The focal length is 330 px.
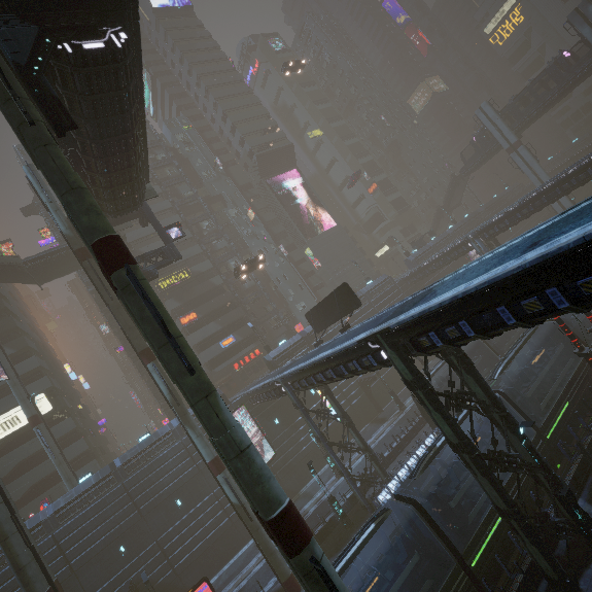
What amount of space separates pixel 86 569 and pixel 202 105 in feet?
239

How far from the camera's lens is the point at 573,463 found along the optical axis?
16737 millimetres

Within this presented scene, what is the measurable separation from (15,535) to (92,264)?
55.1ft

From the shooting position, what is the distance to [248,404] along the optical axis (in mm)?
36547

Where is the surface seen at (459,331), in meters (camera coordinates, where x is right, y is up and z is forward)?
(5.22, -1.12, 10.62)

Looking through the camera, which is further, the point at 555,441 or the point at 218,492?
the point at 218,492

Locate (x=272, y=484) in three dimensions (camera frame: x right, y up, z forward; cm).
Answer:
(-65, -504, 873)

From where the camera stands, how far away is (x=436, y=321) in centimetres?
1090

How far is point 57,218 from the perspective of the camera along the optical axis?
959 inches

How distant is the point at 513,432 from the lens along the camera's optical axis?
14.2 meters

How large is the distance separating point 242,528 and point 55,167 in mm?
35139

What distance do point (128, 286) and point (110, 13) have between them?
12.8 m

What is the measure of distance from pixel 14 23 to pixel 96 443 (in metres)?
48.4

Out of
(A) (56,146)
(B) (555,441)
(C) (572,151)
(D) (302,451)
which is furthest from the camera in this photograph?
(C) (572,151)

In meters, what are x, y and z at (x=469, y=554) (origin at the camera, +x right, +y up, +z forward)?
(7.50, -11.18, 14.23)

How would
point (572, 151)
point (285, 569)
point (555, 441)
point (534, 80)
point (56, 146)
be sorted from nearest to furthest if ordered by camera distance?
point (56, 146), point (555, 441), point (285, 569), point (534, 80), point (572, 151)

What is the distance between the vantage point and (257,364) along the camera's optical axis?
51.7 metres

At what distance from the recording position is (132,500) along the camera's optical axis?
29979 millimetres

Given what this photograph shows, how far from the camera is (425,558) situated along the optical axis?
1615cm

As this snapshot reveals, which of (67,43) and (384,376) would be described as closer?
(67,43)

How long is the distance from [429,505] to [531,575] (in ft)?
13.9

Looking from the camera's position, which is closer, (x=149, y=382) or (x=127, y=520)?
(x=127, y=520)

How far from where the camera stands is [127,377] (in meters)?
77.3
